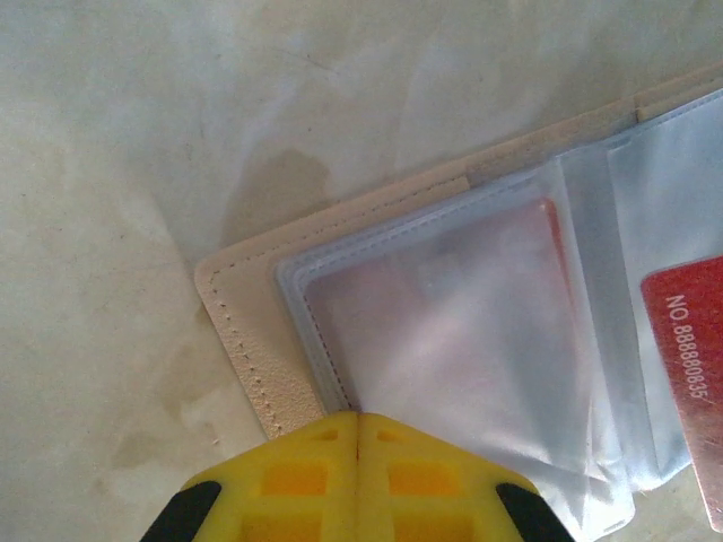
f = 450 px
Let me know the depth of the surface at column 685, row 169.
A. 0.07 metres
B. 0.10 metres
B.
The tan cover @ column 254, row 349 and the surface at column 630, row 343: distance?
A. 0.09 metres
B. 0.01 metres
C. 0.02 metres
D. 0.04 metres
A.
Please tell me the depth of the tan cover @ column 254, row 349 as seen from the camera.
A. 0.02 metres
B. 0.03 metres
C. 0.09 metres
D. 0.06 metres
C.
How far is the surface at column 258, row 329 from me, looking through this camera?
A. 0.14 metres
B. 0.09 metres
B.
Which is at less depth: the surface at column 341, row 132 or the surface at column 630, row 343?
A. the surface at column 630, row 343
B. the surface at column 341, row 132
B.
